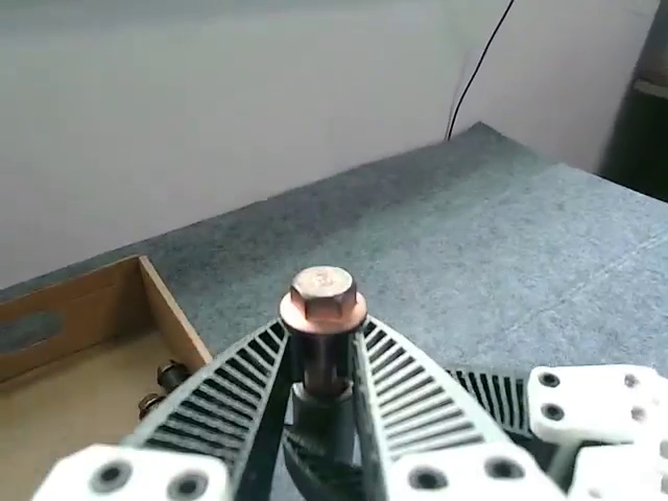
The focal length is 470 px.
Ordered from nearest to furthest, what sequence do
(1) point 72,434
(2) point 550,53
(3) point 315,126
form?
1. (1) point 72,434
2. (3) point 315,126
3. (2) point 550,53

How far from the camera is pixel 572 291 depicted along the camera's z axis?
0.45m

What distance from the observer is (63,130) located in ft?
1.27

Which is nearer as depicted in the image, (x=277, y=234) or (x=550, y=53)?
(x=277, y=234)

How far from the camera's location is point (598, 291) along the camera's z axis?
1.476ft

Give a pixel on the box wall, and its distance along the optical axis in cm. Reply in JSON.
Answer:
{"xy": [104, 292], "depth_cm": 34.7}

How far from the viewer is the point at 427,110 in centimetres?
65.8

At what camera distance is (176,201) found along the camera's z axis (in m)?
0.49

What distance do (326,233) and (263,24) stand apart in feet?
0.69

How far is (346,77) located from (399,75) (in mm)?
87

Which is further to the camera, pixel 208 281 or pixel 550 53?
pixel 550 53

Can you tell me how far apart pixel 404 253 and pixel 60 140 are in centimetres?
32.2

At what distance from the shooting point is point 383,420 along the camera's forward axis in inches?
3.37

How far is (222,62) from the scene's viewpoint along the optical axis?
44.6 cm

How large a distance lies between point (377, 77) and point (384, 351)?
1.716 feet

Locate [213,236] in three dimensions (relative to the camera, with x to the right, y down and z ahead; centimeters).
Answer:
(-11.2, -0.8, 47.1)

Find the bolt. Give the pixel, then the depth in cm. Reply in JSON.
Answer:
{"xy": [323, 303], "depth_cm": 11.2}

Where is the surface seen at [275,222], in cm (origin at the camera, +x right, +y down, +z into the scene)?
(-5.4, -2.3, 50.0)

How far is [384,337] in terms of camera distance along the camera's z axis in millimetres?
107
